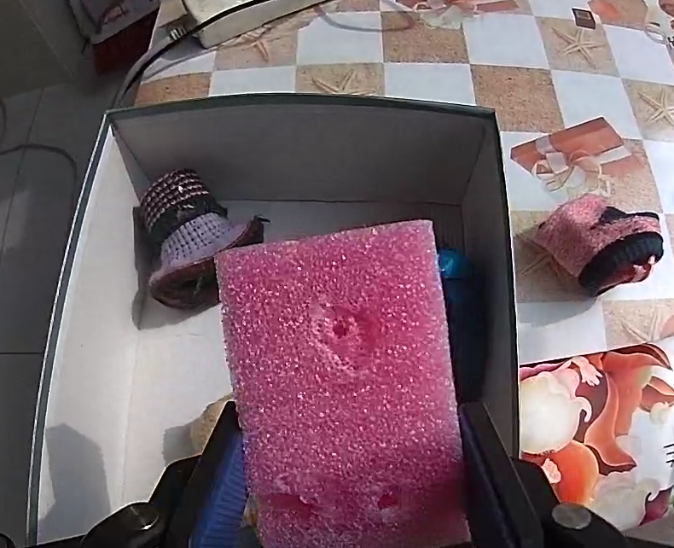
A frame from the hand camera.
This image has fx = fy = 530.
(1) So how far away from us is the spot at pixel [142, 316] in this picture?
Solution: 312mm
(2) How far off is the spot at pixel [113, 197] from whoever took this picture?
Solution: 268mm
(3) Which of the two, the spot at pixel [142, 461] or the spot at pixel [153, 55], is further from the camera?
Solution: the spot at pixel [153, 55]
(4) distance camera the spot at pixel [475, 452]
Solution: 98mm
(5) Quick one: depth of the spot at pixel [573, 64]?
Solution: 370mm
(6) If you stretched a string from the spot at pixel [142, 316] straight to the spot at pixel [475, 452], how long would it be?
Solution: 260mm
(7) Less than 45mm between the lens and the spot at pixel [392, 395]? Write 1 for yes and 0 for no.
Solution: 0
